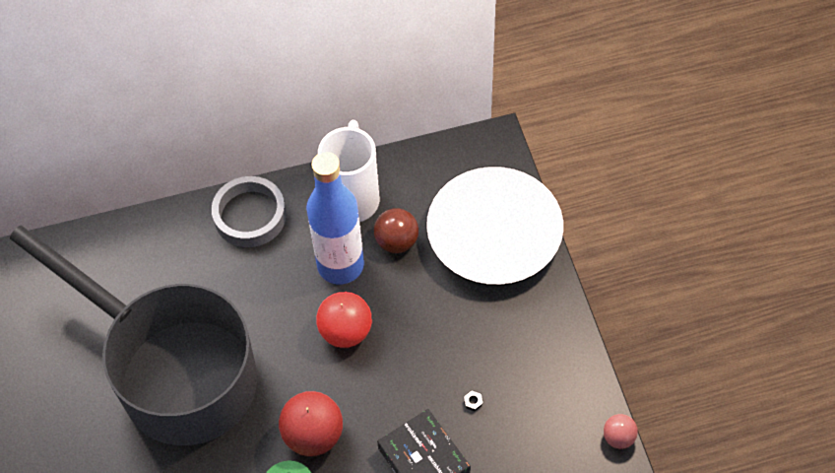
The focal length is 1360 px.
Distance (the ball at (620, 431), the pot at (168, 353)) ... 0.56 m
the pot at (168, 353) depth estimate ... 1.68 m
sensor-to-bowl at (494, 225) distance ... 1.76 m
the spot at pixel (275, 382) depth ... 1.66 m
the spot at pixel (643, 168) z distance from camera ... 2.53 m
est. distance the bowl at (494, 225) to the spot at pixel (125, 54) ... 0.52 m
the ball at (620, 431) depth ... 1.57 m
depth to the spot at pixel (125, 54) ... 1.74 m
